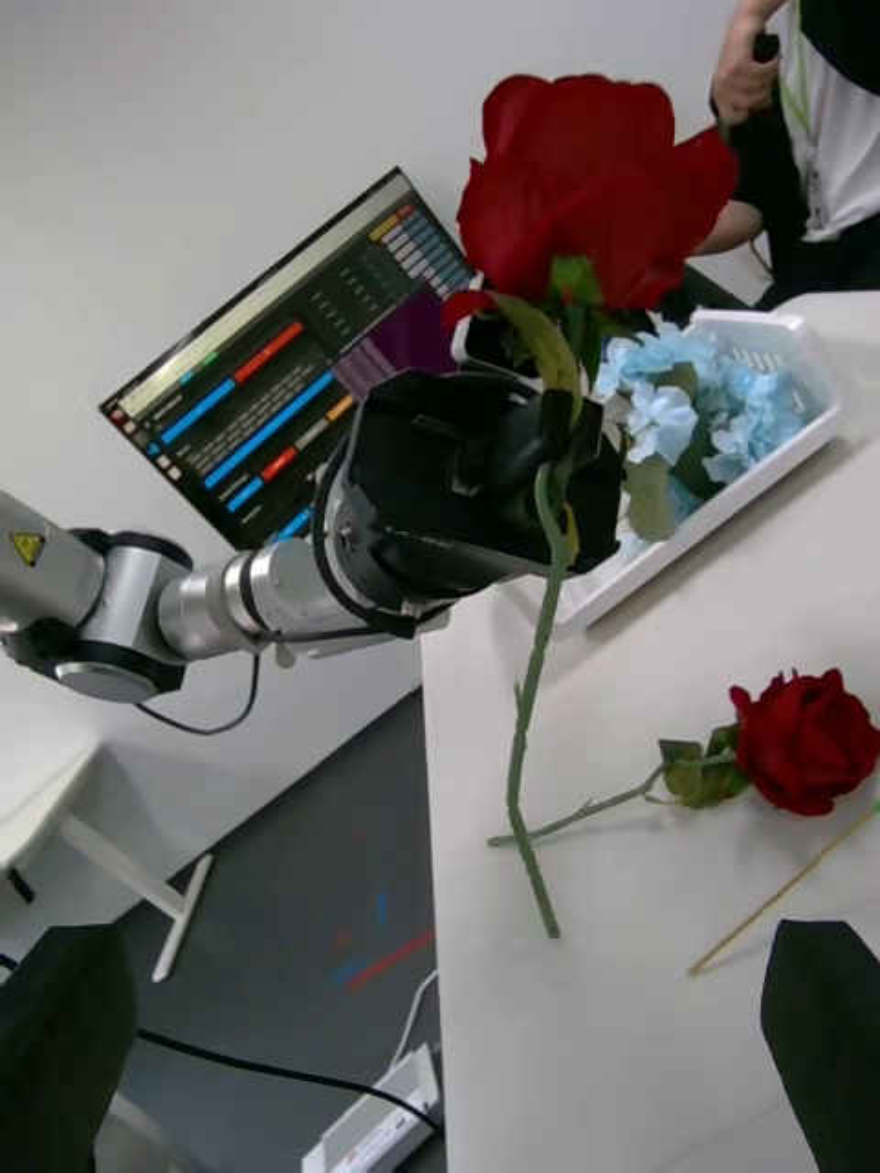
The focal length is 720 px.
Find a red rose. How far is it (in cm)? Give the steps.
Location: (802, 743)
Edge pixels: (800, 676), (816, 815)
Apparent span = √((816 − 800)² + (815 − 676)²) = 140 px
Real span ≈ 7.6 cm
Depth = focal length × real span ÷ apparent span = 720 × 7.6 ÷ 140 = 39.1 cm
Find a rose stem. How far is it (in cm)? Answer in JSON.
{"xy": [695, 972], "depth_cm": 38.9}
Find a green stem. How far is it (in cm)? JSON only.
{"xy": [649, 783], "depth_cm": 48.8}
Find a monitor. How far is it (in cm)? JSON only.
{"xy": [246, 416], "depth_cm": 194.1}
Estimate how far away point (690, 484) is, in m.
0.685
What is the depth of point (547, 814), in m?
0.574
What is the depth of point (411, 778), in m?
2.371
